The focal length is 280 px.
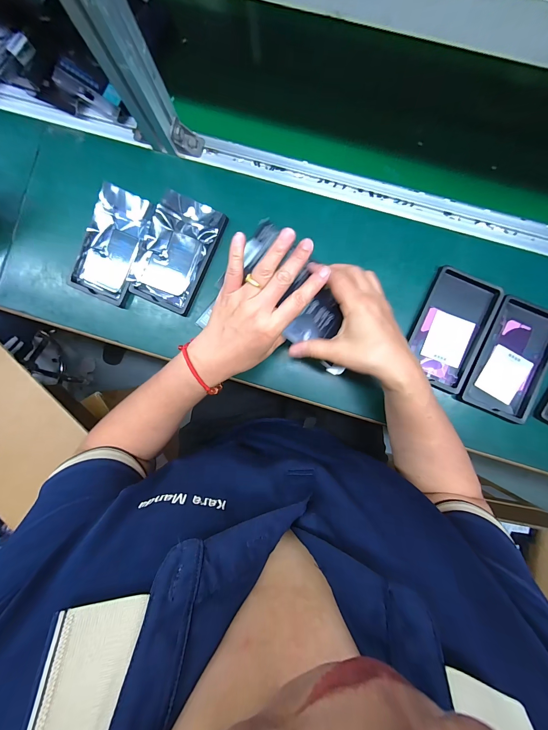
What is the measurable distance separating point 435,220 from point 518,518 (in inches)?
31.98

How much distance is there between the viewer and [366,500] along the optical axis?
0.821 ft

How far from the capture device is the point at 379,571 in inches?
6.80

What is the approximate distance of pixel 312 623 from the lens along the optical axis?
17.0cm

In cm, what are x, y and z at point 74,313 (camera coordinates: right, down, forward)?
(-30.4, -7.9, 42.8)

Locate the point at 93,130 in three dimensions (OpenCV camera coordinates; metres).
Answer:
(-0.271, -0.353, 0.422)

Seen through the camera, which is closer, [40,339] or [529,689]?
[529,689]

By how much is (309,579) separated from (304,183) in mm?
479

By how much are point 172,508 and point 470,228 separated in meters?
0.519

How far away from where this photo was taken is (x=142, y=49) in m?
0.310

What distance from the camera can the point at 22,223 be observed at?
43.5 centimetres

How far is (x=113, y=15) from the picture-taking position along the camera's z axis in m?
0.267

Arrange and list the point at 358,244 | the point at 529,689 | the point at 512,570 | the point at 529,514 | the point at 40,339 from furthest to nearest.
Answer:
the point at 40,339 > the point at 529,514 > the point at 358,244 > the point at 512,570 > the point at 529,689

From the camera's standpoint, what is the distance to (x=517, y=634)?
0.173 m

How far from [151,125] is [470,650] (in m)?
0.602

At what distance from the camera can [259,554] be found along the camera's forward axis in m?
0.191

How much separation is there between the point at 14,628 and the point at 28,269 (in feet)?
1.550

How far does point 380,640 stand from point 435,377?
13.00 inches

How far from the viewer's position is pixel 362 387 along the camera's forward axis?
1.272ft

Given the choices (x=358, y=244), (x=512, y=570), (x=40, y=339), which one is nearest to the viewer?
(x=512, y=570)

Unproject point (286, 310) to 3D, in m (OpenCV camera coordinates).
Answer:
(0.013, -0.054, 0.281)

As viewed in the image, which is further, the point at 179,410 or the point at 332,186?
the point at 332,186

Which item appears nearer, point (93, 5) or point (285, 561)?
point (285, 561)
